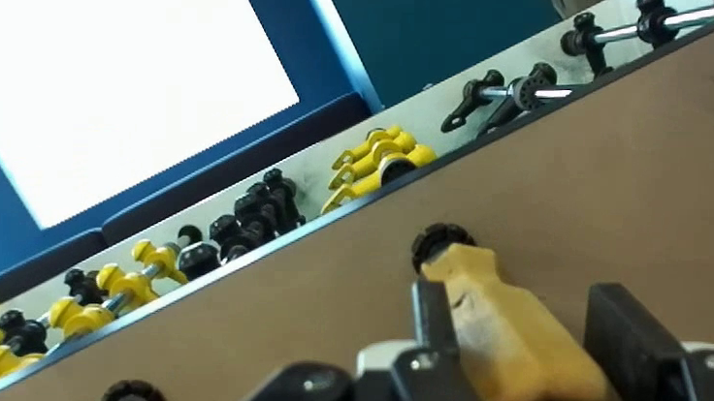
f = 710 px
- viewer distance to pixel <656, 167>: 29 cm
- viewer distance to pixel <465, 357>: 15 cm
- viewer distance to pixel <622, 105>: 28 cm
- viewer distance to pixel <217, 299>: 29 cm
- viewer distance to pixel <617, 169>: 29 cm
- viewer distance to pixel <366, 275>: 29 cm
